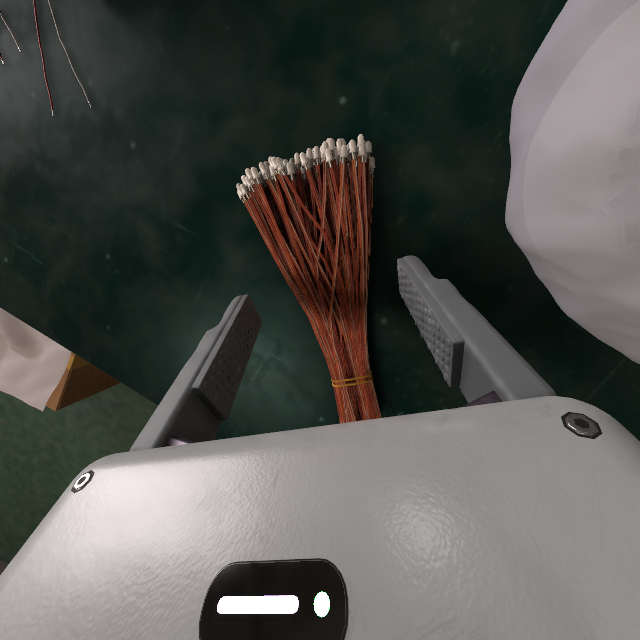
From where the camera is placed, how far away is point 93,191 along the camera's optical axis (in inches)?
8.59

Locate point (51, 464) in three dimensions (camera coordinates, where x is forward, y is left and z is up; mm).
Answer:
(1293, 1450, -780)

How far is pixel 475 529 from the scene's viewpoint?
31mm

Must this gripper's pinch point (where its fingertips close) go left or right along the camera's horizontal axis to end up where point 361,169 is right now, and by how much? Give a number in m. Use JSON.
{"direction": "right", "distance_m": 0.022}

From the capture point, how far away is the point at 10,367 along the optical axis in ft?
2.371

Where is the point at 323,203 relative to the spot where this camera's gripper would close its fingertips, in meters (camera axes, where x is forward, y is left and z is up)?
(0.001, 0.000, 0.053)

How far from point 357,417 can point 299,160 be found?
18.8 centimetres

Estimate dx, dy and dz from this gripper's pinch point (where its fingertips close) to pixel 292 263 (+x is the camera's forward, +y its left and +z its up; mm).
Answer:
(19, 21, 21)

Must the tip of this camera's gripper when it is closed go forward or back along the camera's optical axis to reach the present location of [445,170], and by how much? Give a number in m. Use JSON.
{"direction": "forward", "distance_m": 0.034}

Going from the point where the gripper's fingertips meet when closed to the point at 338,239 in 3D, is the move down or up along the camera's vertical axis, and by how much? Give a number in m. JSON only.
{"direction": "up", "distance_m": 0.034}

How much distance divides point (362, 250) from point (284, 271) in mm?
56

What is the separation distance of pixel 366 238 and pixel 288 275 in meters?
0.059

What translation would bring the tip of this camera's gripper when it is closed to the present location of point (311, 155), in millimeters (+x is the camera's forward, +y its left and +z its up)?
(-5, 7, 79)

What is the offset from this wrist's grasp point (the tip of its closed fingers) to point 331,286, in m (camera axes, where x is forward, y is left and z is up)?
(0.025, -0.006, 0.006)

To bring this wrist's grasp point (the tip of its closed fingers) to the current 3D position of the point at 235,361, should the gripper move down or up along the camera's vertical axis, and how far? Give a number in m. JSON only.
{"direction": "down", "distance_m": 0.037}

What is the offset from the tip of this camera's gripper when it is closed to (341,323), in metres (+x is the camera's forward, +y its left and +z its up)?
(0.035, -0.014, -0.020)

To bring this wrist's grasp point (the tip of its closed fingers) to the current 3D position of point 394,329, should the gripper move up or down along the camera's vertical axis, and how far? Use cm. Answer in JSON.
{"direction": "down", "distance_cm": 2.6}

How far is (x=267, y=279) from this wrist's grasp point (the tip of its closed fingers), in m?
0.082

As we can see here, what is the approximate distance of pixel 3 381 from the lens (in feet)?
2.422

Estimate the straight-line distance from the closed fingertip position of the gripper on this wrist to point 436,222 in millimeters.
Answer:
112
